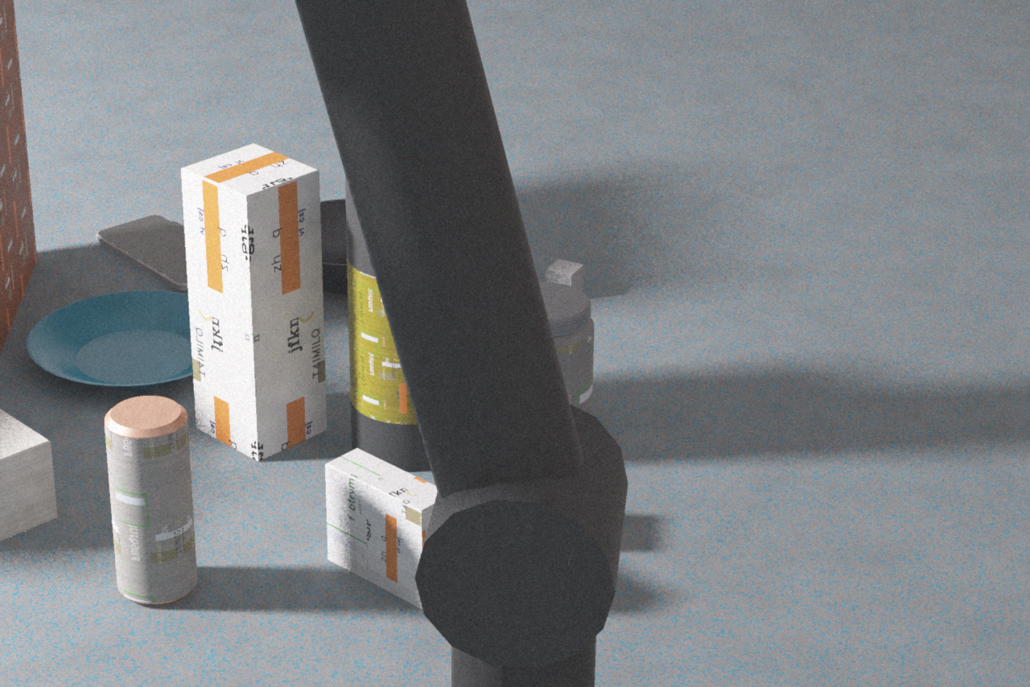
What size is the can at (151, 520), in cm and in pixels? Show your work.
Real size ≈ 14.1 cm
Opposite edges: (144, 396), (157, 605)
Size in pixels = √((157 - 144)² + (605 - 396)²) = 209 px
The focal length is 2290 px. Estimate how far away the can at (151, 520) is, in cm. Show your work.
Distance from the camera = focal length · real size / size in pixels = 2290 · 14.1 / 209 = 154.5 cm
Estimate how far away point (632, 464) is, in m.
1.693
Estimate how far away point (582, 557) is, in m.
1.193
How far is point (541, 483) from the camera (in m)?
1.198
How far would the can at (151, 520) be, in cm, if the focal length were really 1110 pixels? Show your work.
Distance from the camera = focal length · real size / size in pixels = 1110 · 14.1 / 209 = 74.9 cm
